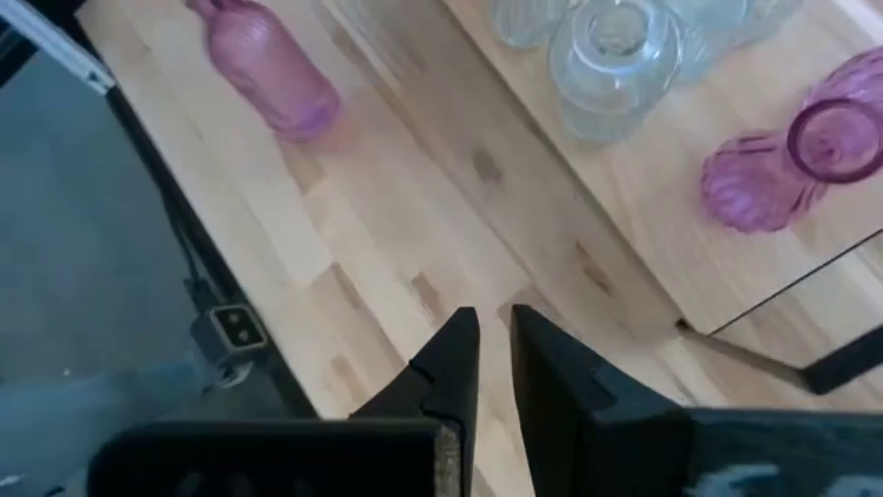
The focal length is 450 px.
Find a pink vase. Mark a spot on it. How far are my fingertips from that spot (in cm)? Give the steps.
Where the fingertips would meet: at (493, 325), depth ≈ 10.9 cm
Pink vase: at (258, 57), depth ≈ 32.0 cm
Forward = object depth − fingertip depth = 32.0 − 10.9 = 21.1 cm
Right of the fingertips ≈ -14.8 cm
Down from the fingertips ≈ -15.6 cm
Total distance = √(forward² + right² + down²) = √(21.1² + (-14.8)² + (-15.6)²) = 30.1 cm
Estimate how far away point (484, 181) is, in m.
0.380
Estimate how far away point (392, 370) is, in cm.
38.6
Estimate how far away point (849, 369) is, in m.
0.160
